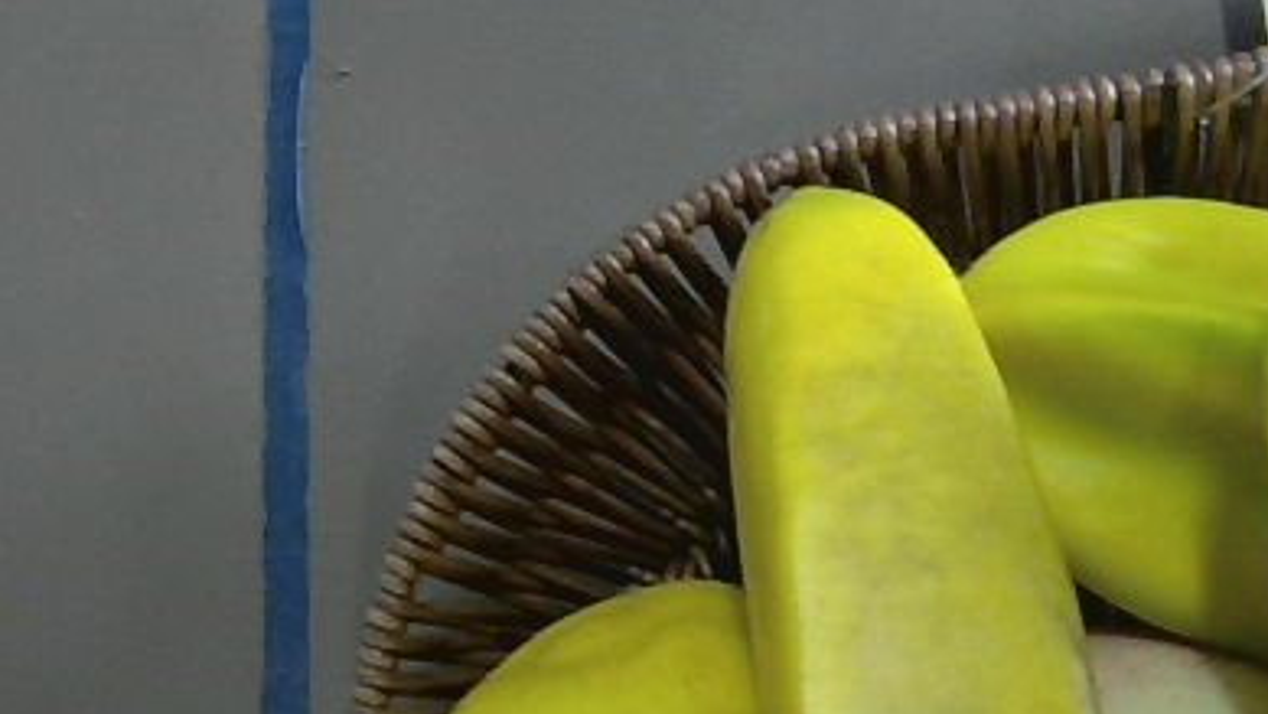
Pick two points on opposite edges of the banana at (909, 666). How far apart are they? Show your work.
Real span ≈ 4.0 cm
Opposite edges: (757, 683), (1081, 649)
Span in the image = √((1081 - 757)² + (683 - 649)²) = 326 px
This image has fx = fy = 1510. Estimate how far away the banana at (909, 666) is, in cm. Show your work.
Distance = focal length × real span / span in the image = 1510 × 4.0 / 326 = 18.5 cm
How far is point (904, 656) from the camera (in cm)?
18.6
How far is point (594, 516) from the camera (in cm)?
27.5
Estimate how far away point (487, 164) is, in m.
0.312
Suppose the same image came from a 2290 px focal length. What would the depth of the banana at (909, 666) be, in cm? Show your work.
Distance = focal length × real span / span in the image = 2290 × 4.0 / 326 = 28.1 cm
